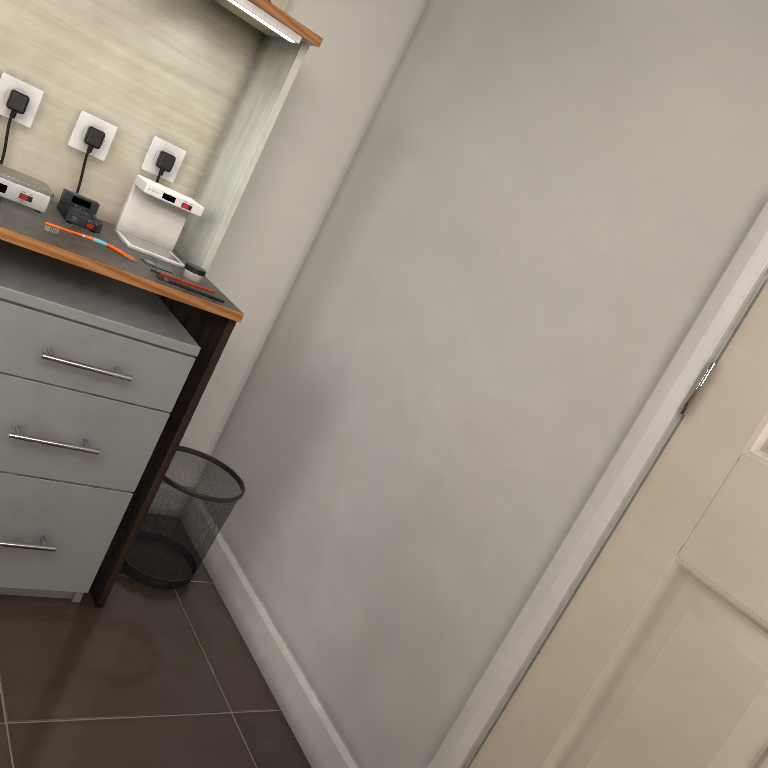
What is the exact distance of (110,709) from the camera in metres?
1.407

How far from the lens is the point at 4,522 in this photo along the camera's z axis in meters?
1.451

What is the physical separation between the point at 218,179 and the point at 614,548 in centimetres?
121.2

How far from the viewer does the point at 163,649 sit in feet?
5.371

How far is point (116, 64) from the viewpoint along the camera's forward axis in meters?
1.604

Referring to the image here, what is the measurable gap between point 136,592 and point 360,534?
603 mm

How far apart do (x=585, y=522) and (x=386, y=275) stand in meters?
0.824

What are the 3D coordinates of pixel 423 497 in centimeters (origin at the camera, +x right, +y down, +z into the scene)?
(8.1, 23.2, 149.4)

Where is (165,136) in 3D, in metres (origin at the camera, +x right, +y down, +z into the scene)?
(-0.514, -0.583, 1.721)

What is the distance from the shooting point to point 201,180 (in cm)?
180.8

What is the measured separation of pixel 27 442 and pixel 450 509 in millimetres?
827

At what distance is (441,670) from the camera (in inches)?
53.14

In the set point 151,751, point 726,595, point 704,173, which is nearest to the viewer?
point 726,595

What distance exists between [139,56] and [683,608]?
1541 millimetres

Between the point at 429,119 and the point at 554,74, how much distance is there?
1.218 feet

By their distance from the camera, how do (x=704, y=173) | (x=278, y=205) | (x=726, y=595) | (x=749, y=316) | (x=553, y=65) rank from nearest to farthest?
(x=726, y=595), (x=749, y=316), (x=704, y=173), (x=553, y=65), (x=278, y=205)

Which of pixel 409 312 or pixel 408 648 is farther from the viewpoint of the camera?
pixel 409 312

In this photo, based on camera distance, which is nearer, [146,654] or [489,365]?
[489,365]

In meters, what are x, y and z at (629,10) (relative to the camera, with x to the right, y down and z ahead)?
(0.473, -0.719, 1.408)

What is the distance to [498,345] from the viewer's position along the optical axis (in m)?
1.444

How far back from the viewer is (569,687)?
1.156m

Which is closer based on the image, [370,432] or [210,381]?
[370,432]

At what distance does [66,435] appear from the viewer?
4.722ft
